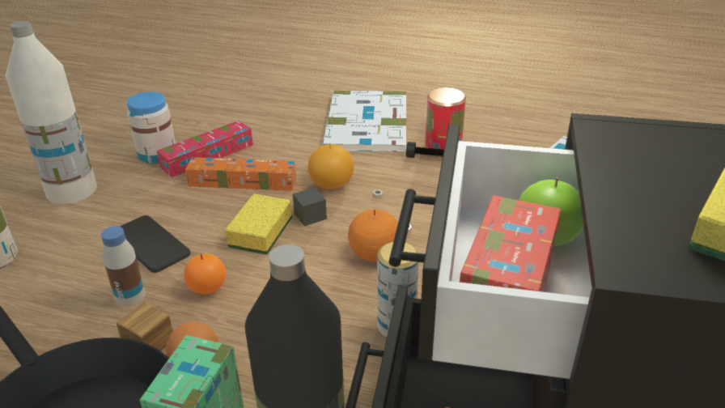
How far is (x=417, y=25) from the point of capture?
1902 mm

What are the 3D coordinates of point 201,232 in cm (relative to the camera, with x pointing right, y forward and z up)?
(-26.7, 111.3, -4.8)

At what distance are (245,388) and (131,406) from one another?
13.8 cm

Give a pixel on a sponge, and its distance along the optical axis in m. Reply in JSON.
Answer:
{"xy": [259, 224], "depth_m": 1.068}

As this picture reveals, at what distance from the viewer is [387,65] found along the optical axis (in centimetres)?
167.0

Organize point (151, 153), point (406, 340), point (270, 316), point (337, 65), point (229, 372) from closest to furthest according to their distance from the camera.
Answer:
point (270, 316) < point (229, 372) < point (406, 340) < point (151, 153) < point (337, 65)

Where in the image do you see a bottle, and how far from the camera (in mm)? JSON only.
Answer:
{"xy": [294, 338], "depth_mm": 577}

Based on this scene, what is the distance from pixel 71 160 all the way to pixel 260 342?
0.728m

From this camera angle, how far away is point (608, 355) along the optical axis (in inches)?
19.64

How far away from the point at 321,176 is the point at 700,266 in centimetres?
76.2

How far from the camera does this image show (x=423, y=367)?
85.0 centimetres

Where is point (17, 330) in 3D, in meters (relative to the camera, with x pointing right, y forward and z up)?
(-0.444, 0.861, -0.163)

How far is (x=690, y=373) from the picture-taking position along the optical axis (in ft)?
1.619

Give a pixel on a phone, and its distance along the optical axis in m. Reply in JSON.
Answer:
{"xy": [154, 244], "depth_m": 1.076}

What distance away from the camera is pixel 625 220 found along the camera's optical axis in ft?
1.743

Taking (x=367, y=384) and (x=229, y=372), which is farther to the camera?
(x=367, y=384)

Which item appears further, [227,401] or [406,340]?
[406,340]

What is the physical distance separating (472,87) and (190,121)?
25.39 inches

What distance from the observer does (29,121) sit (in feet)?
3.594

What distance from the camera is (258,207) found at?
110.6cm

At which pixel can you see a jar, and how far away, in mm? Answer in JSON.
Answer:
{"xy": [150, 125], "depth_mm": 1242}
